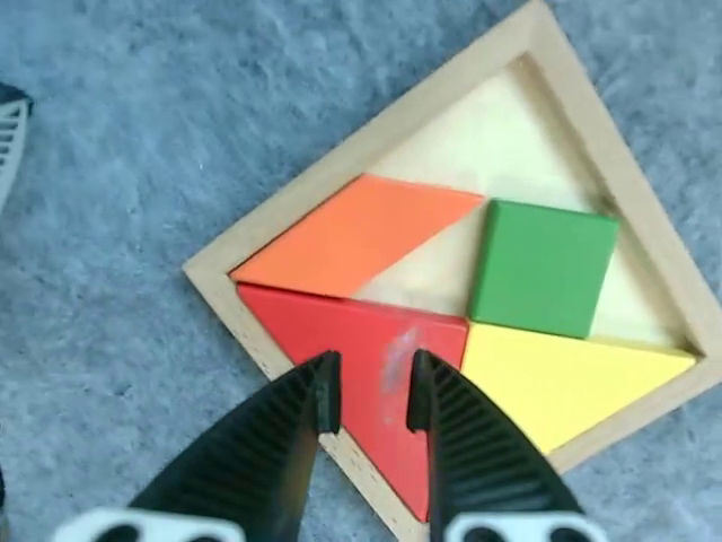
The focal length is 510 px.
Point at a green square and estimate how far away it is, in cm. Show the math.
Position in the image: (545, 256)
Edge pixels: (479, 259), (603, 278)
Span in pixels = sqrt((603 - 479)^2 + (278 - 259)^2) = 125 px
Real span ≈ 3.5 cm
Distance from the camera = focal length * real span / span in pixels = 510 * 3.5 / 125 = 14.3 cm
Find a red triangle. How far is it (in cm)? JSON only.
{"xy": [377, 338], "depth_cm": 14.8}
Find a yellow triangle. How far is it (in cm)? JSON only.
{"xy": [557, 384], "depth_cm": 15.1}
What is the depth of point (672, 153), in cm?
14.5
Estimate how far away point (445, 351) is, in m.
0.149
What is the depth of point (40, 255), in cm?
15.3
